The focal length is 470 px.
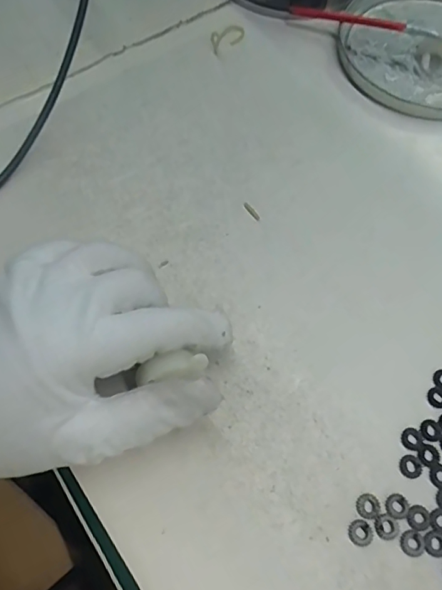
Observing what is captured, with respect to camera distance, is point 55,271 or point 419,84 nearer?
point 55,271

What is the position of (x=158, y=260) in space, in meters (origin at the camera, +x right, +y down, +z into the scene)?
(-0.036, -0.020, 0.270)

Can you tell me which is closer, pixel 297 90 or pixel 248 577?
pixel 248 577

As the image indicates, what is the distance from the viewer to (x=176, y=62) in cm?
33.9

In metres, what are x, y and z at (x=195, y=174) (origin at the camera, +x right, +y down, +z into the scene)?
(-0.016, -0.075, 0.294)

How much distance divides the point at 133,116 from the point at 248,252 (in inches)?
4.96

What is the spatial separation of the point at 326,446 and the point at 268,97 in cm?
23.0

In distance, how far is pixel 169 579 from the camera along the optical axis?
0.678 ft

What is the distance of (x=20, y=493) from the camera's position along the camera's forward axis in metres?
0.31

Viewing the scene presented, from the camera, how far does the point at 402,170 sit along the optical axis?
0.30m

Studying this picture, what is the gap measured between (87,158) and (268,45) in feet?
0.52

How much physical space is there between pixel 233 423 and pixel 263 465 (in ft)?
0.08

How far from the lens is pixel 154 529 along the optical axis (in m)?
0.21

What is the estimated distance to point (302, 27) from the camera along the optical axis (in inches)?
13.92

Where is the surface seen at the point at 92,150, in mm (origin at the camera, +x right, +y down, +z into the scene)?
(-82, -92, 301)

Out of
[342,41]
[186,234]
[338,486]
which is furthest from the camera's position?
[342,41]

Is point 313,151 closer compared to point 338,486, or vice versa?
point 338,486

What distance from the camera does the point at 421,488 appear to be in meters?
0.22

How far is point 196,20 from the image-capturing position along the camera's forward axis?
354mm

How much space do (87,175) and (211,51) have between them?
0.14 m

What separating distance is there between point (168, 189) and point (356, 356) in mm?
147

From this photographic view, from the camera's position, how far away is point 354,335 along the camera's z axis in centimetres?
25.2

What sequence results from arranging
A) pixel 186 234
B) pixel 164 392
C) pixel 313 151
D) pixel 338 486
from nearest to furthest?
pixel 164 392 < pixel 338 486 < pixel 186 234 < pixel 313 151
